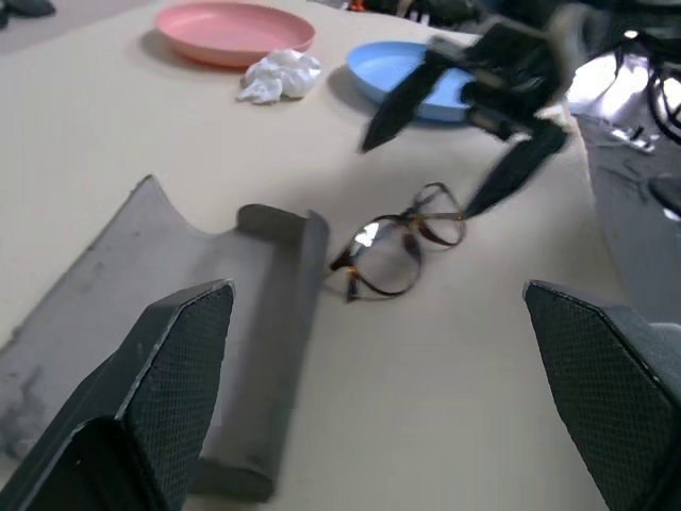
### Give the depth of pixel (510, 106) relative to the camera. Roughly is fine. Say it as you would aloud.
Twenty-four centimetres.

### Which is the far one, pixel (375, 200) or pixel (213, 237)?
Pixel (375, 200).

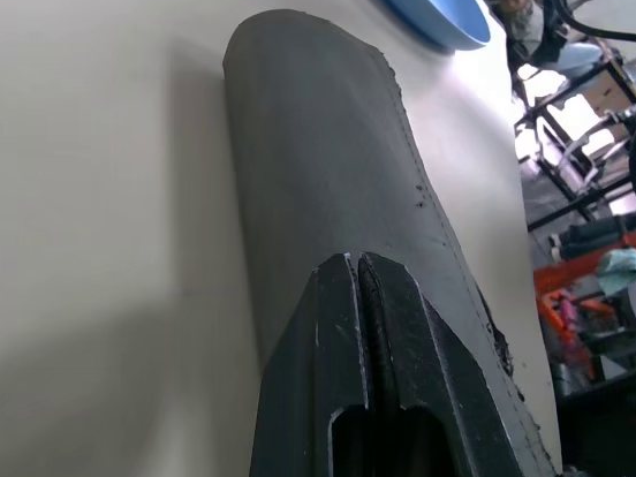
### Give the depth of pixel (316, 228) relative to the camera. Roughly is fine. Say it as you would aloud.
Twelve centimetres.

